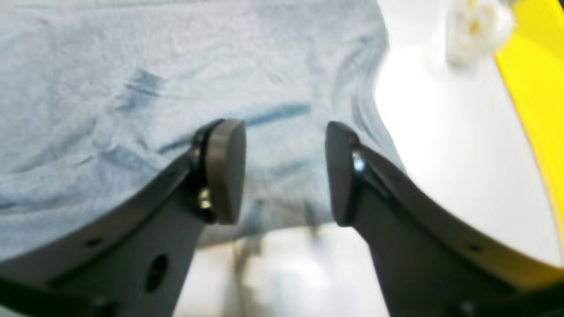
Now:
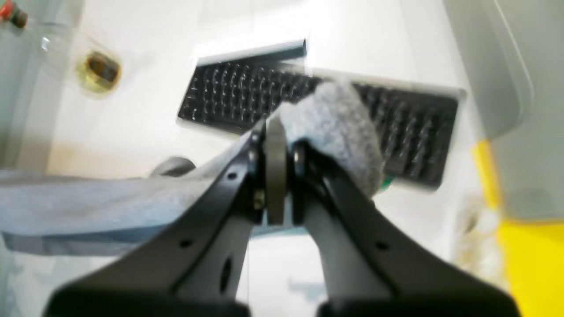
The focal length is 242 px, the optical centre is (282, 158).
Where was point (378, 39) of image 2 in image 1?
out of view
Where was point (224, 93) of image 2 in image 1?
out of view
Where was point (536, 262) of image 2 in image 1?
[522, 34]
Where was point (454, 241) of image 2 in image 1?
[453, 18]
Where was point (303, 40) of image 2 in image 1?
out of view
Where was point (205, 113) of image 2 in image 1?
out of view
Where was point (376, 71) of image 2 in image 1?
out of view
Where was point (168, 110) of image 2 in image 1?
out of view
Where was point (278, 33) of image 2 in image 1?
out of view
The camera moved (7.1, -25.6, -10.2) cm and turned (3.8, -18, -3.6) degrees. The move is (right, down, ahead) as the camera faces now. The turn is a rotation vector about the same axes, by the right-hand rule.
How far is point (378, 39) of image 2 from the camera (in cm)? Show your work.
Match in image 1: out of view, so can't triangulate
Depth by eye ≈ 42.6 cm
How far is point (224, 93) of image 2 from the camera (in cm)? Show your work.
Match in image 1: out of view, so can't triangulate
Depth by eye ≈ 43.3 cm
